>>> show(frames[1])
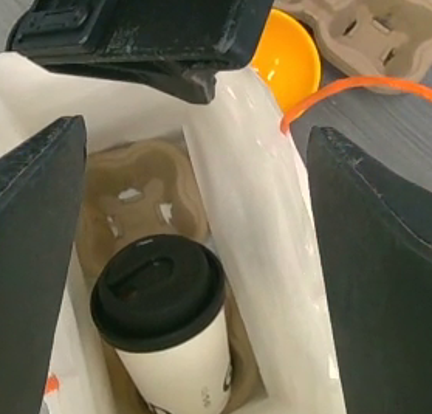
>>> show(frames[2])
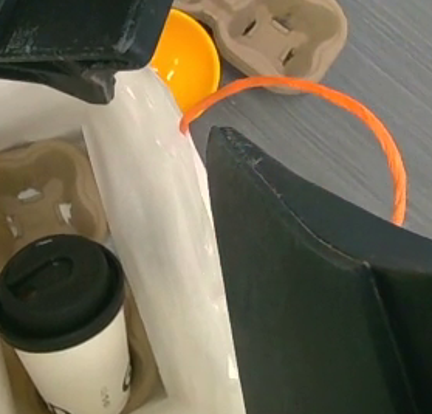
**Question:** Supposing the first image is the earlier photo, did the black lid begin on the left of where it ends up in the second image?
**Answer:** no

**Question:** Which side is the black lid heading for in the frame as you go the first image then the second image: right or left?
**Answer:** left

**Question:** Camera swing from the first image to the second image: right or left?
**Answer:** right

